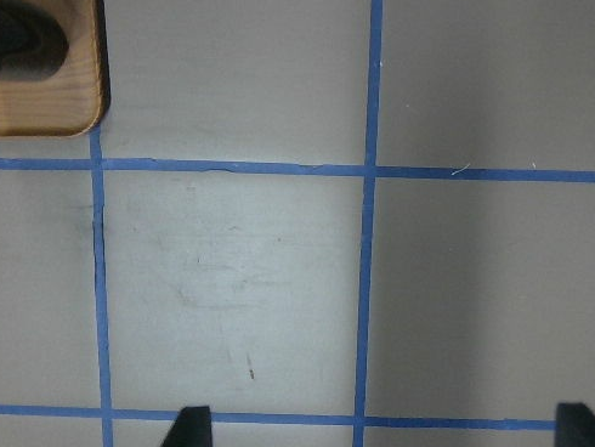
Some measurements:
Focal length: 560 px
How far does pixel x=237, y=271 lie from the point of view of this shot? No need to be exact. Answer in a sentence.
The depth of pixel x=237, y=271 is 20 inches.
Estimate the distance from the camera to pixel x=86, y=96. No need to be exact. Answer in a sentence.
The distance between the camera and pixel x=86, y=96 comes out to 19 inches.
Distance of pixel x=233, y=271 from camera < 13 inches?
No
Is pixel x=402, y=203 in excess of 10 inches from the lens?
Yes
